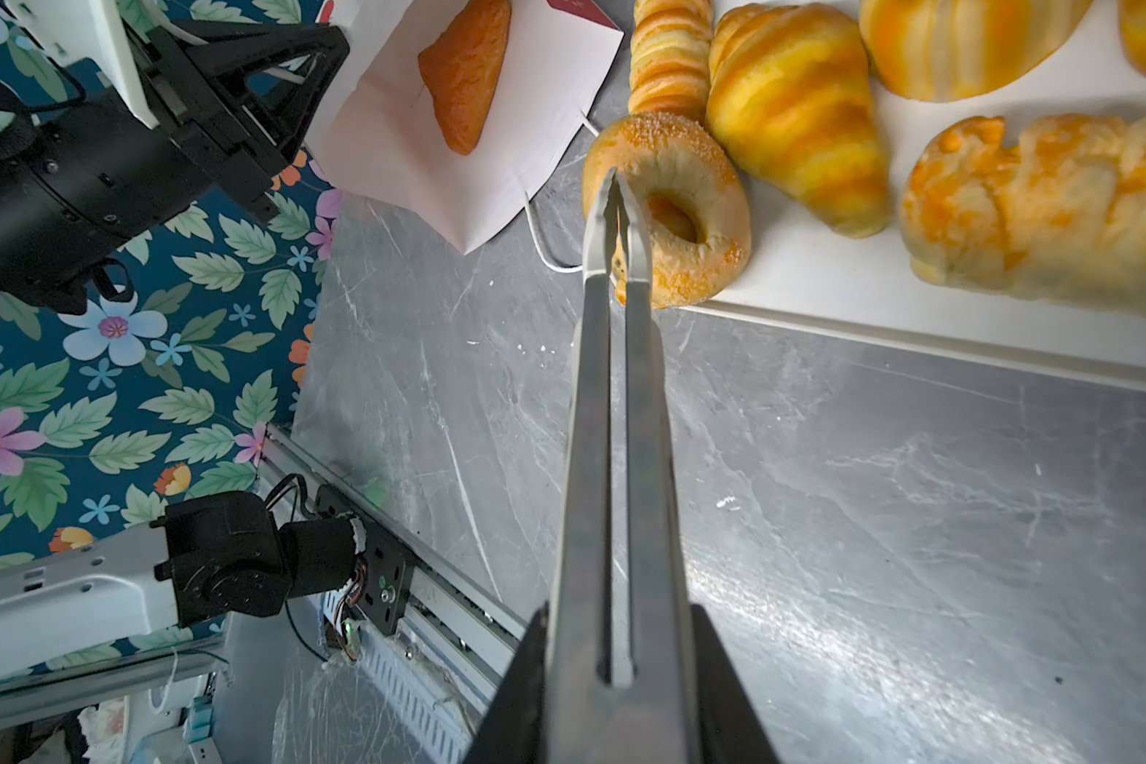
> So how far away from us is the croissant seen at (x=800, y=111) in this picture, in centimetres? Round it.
Roughly 23 cm
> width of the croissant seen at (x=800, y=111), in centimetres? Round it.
Roughly 8 cm
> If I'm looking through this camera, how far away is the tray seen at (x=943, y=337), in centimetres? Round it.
Roughly 22 cm
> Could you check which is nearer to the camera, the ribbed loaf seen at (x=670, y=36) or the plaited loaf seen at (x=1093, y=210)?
The plaited loaf
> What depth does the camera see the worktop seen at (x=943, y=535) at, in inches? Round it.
Roughly 8 in
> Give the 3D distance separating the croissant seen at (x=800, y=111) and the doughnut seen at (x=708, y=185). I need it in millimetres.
Roughly 50 mm
